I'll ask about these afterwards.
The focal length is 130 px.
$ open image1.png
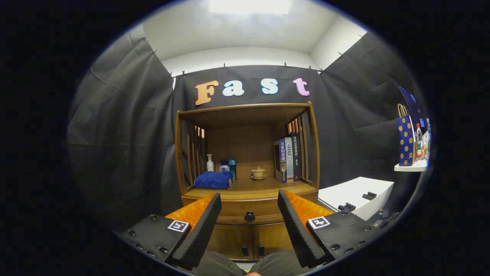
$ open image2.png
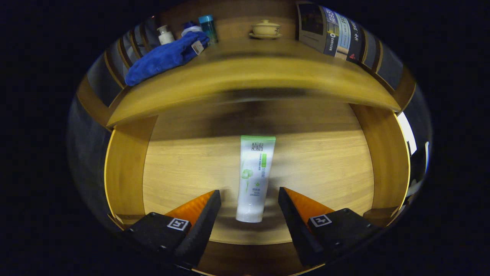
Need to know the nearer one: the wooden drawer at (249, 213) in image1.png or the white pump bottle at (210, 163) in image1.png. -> Looking at the wooden drawer at (249, 213) in image1.png and the white pump bottle at (210, 163) in image1.png, what sits nearer the lens is the wooden drawer.
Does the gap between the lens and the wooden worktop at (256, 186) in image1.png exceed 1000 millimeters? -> No.
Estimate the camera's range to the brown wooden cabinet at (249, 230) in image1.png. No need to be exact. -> The distance from the camera to the brown wooden cabinet at (249, 230) in image1.png comes out to 422 millimeters.
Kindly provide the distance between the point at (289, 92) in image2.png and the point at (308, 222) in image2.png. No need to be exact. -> A straight line from the point at (289, 92) in image2.png to the point at (308, 222) in image2.png would be 136 millimeters long.
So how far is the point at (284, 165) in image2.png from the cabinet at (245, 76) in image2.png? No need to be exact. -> The point at (284, 165) in image2.png and the cabinet at (245, 76) in image2.png sit about 155 millimeters from each other.
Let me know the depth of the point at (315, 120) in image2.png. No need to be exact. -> In camera coordinates, the point at (315, 120) in image2.png has a depth of 217 millimeters.
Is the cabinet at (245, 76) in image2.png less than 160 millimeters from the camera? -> Yes.
